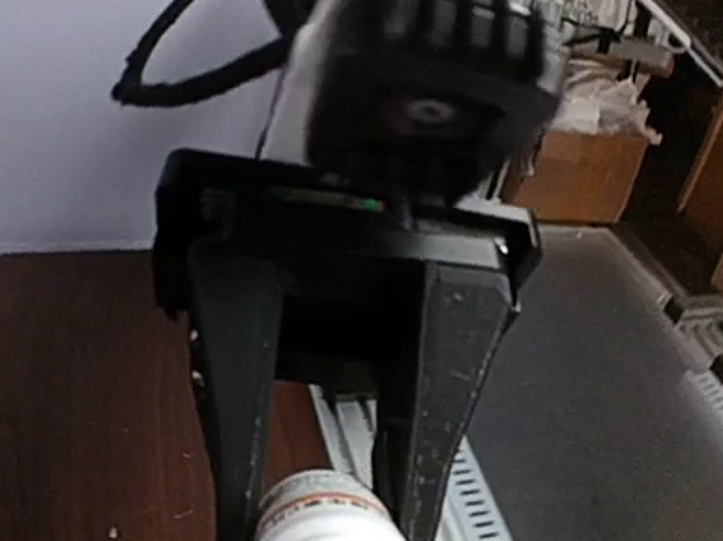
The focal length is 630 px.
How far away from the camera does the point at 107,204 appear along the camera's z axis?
73.0 cm

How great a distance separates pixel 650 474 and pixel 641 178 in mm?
2999

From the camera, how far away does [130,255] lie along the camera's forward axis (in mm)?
692

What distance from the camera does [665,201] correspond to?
3030 millimetres

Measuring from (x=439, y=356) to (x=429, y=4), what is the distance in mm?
82

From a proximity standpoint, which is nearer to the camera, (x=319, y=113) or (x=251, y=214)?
(x=319, y=113)

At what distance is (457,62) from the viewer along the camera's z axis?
84 mm

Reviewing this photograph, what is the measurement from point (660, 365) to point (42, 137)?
77.6 cm

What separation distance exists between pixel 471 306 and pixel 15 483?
0.445 metres

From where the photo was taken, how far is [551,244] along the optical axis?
2.872 ft

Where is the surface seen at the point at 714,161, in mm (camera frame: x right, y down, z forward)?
(1756, -545, 2780)

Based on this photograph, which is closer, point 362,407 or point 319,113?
point 319,113

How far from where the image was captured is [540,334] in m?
0.708

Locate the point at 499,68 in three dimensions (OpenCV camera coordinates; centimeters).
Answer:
(1.9, -2.8, 8.4)

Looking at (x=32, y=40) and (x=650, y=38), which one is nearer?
(x=32, y=40)

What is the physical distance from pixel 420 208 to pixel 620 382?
1.938 feet

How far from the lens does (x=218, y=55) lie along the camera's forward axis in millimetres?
660

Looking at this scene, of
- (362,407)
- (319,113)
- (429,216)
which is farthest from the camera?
(362,407)

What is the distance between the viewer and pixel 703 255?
8.653ft

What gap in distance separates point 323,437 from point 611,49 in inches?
23.41

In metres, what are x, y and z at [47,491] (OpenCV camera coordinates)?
(-0.246, 0.174, 0.434)

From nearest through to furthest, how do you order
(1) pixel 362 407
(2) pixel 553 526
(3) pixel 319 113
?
1. (3) pixel 319 113
2. (2) pixel 553 526
3. (1) pixel 362 407

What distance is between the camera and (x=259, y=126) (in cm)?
72.4
